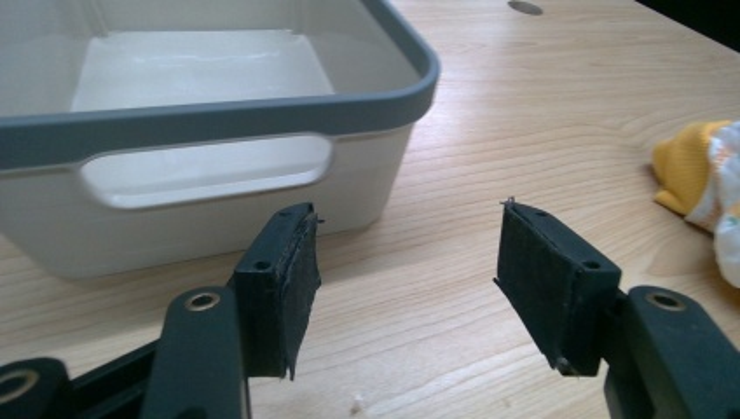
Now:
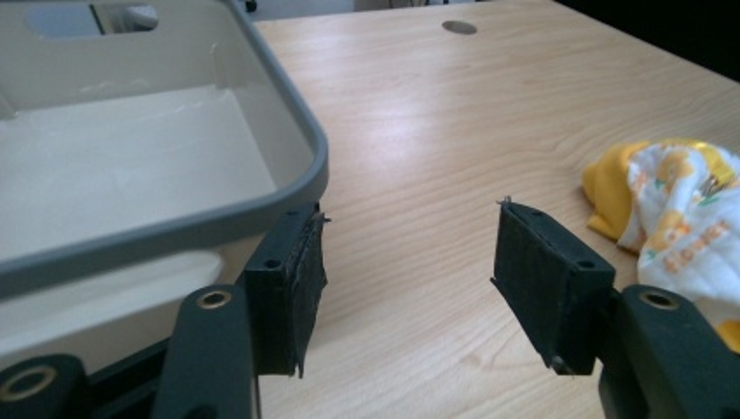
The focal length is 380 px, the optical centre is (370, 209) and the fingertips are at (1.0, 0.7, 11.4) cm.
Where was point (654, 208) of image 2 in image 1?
[735, 181]
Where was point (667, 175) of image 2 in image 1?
out of view
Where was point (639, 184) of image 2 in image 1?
[721, 157]
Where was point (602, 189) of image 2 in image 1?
[676, 163]
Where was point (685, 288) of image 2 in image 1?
out of view
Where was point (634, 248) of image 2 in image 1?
[704, 223]
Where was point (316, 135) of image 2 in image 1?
[428, 56]
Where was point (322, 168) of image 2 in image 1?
[431, 84]
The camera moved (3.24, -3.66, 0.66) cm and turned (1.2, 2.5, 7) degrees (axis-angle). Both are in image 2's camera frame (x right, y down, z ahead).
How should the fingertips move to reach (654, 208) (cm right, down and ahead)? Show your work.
In image 1: (735, 181)
Lens distortion: small
With the camera's turn undone = (735, 181) rotated by (-1.2, -2.5, -7) degrees = (698, 148)
Disparity in y = 148 − 208 = -60 px
Pixels from centre = 148 − 209 = -61 px
Depth = (focal length × move down − pixels from centre × move ahead) ÷ disparity = (380 × (-3.66) − (-61) × 0.66) ÷ (-60) = (-1390.8 − (-40.26)) ÷ (-60) = -1350.54 ÷ (-60) = 22.5 cm
Right of the camera ≈ 17.0 cm
Down from the camera ≈ -0.1 cm
Offset = (right, down, depth) − fingertips = (17.0, -0.1, 22.5) − (1.0, 0.7, 11.4) = (16.0, -0.8, 11.1) cm
If I closed now, would that point be between the fingertips? no
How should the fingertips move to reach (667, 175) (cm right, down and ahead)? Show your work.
In image 1: out of view, so can't triangulate
Depth by eye ≈ 22.5 cm
Right of the camera ≈ 17.8 cm
Down from the camera ≈ -2.1 cm
Offset = (right, down, depth) − fingertips = (17.8, -2.1, 22.5) − (1.0, 0.7, 11.4) = (16.8, -2.8, 11.1) cm
If I closed now, would that point be between the fingertips? no
